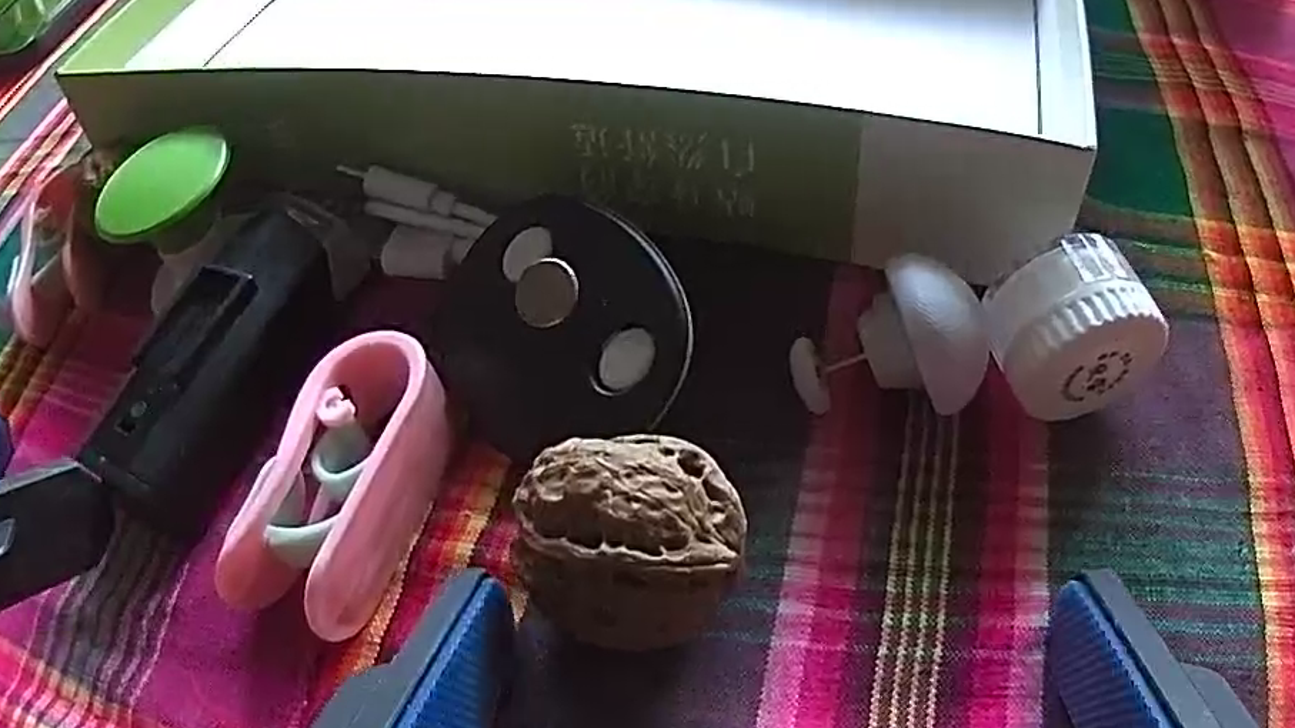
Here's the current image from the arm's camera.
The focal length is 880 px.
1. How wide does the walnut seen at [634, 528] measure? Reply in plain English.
Something like 1.1 inches.
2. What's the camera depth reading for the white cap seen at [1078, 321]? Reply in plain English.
It's about 4.8 inches away.
